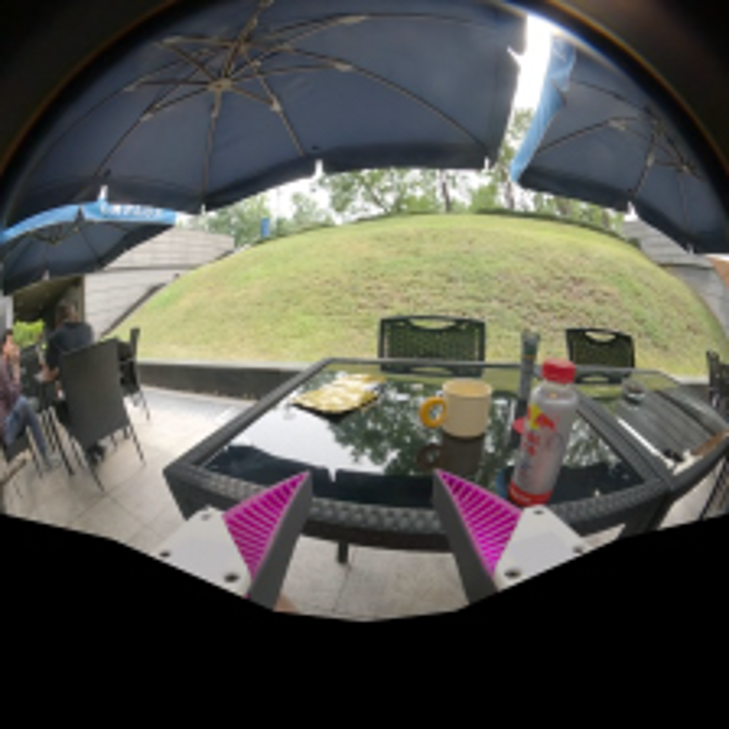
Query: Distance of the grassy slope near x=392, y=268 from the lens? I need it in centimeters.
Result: 405.4 centimeters
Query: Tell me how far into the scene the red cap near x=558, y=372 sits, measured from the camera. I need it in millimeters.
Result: 246 millimeters
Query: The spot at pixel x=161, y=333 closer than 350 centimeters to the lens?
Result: no
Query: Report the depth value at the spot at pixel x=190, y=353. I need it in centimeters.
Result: 406.8 centimeters
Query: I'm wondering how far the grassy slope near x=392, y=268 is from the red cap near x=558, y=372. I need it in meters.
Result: 4.070 meters
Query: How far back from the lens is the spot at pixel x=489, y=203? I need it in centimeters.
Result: 390.5 centimeters
